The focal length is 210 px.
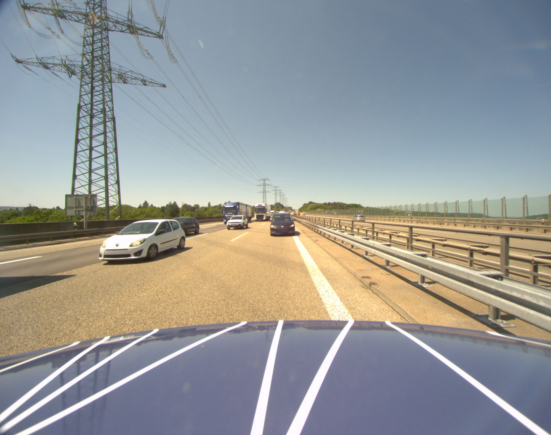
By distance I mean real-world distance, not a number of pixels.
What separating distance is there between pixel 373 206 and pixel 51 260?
2333 inches

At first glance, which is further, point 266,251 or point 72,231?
point 72,231

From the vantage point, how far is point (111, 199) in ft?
153

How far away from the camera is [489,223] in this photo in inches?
878

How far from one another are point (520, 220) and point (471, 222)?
428 centimetres

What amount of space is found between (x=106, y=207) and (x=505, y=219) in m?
65.1

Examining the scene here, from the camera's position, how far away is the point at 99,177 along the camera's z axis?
49.8m

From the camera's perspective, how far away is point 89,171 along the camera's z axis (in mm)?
44726

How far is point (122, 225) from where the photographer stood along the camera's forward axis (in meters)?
21.9

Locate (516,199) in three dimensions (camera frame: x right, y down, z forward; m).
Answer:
(24.98, -1.89, 20.77)

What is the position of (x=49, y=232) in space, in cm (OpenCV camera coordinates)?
(-1598, 109, 1525)

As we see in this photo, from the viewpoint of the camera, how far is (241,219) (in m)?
24.3

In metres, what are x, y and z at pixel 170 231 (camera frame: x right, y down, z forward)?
(-4.54, 0.62, 9.15)

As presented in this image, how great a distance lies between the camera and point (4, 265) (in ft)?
27.8

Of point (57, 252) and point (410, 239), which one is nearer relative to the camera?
point (410, 239)

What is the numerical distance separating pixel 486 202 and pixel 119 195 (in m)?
68.0

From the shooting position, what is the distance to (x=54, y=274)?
672 cm

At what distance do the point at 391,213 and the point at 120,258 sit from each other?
4979 centimetres

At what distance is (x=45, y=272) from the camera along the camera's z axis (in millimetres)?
6976

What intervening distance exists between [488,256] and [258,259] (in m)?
6.33

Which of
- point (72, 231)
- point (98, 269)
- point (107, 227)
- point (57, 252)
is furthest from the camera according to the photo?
point (107, 227)

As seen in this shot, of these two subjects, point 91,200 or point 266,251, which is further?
point 91,200

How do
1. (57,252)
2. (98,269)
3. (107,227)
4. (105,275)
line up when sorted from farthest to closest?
(107,227) → (57,252) → (98,269) → (105,275)
